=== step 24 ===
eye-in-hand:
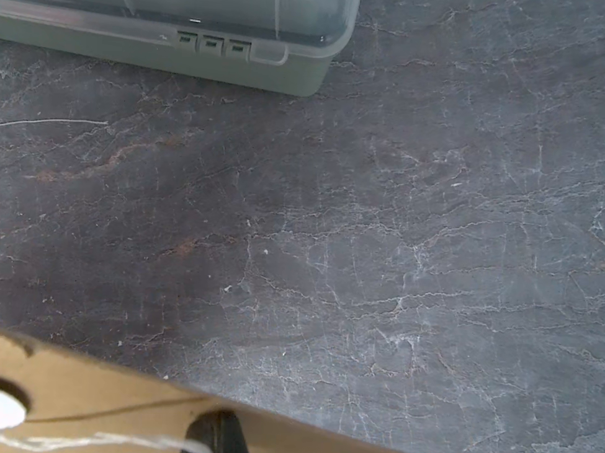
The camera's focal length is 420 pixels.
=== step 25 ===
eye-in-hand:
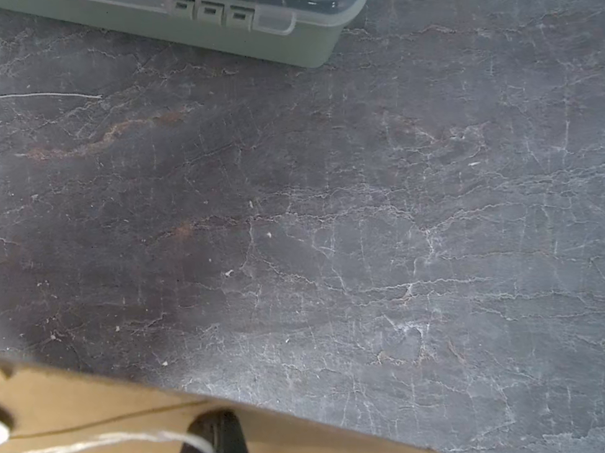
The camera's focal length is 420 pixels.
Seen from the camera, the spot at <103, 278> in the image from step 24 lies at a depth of 14.8 inches.
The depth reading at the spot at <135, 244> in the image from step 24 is 15.1 inches.
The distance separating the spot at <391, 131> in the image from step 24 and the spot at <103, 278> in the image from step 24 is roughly 12.0 inches.
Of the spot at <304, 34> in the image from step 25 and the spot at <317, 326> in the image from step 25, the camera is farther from the spot at <317, 326> in the image from step 25.
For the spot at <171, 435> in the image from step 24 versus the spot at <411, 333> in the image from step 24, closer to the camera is the spot at <171, 435> in the image from step 24.
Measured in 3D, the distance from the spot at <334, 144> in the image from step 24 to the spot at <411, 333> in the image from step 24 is 6.7 inches.
